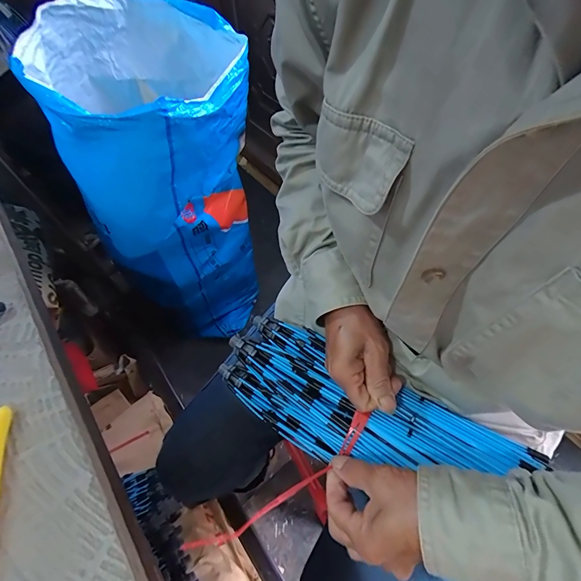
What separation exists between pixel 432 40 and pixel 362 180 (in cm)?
7.6

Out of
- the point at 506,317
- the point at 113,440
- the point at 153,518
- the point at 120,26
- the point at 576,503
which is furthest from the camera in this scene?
the point at 113,440

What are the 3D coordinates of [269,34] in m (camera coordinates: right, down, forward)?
(-0.076, -0.907, 1.138)

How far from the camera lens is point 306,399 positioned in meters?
0.338

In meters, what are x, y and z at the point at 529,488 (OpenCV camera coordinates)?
(0.150, 0.124, 0.217)

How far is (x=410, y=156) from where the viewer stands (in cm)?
17.9

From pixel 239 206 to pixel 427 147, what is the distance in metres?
0.741

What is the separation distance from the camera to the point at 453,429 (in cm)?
32.1

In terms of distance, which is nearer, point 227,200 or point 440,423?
point 440,423

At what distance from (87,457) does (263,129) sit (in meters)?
1.414

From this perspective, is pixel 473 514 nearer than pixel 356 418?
Yes

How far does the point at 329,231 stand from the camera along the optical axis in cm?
31.8

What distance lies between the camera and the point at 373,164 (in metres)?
0.197

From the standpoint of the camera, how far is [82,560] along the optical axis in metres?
0.189

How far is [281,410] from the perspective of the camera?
1.148 ft

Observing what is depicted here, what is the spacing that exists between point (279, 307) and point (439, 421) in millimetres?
236

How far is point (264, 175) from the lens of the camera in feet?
5.107

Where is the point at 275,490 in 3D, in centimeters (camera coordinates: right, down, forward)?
(-3.8, 51.3, 85.9)

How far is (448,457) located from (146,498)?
0.582 metres

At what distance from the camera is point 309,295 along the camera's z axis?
13.00 inches

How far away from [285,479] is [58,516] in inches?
30.31

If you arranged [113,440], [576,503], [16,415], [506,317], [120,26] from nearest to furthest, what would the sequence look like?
[506,317], [576,503], [16,415], [120,26], [113,440]
